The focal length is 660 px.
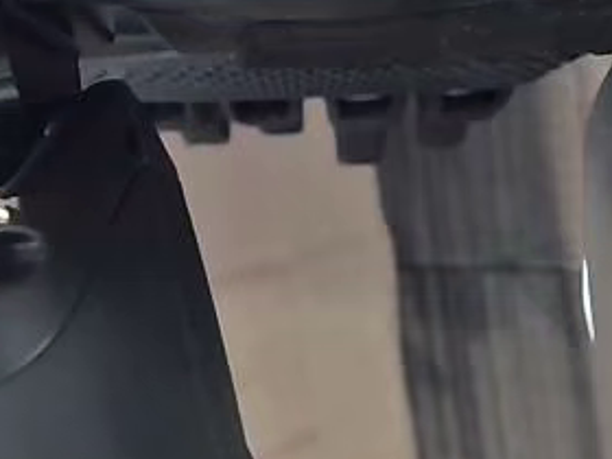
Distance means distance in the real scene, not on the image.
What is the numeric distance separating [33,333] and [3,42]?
0.026m

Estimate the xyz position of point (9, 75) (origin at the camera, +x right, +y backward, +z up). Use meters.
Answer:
(-0.026, -0.056, 0.014)

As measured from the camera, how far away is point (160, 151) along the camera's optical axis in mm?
70

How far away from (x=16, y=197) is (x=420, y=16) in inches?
1.61

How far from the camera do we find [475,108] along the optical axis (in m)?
0.096

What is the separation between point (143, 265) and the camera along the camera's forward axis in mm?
61

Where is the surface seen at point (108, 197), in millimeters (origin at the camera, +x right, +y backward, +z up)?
(-18, -58, 3)

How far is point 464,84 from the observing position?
86mm

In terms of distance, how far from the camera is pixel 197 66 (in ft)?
0.268

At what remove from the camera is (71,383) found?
0.054 m

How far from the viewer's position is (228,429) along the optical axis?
0.246 ft

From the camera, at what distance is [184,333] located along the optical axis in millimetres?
66

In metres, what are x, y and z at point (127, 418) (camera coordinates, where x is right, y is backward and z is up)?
(-0.016, -0.059, -0.017)

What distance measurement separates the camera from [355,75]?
0.083 meters
